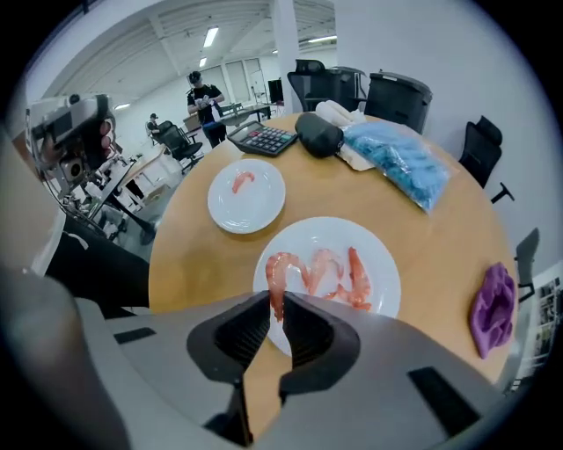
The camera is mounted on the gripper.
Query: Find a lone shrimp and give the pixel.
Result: (237, 181)
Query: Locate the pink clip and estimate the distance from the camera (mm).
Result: I can't find the pink clip in this picture.
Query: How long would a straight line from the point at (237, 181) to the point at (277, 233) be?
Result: about 125 mm
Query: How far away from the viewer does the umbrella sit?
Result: I can't tell, because I don't see any umbrella.
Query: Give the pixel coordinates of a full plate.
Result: (386, 264)
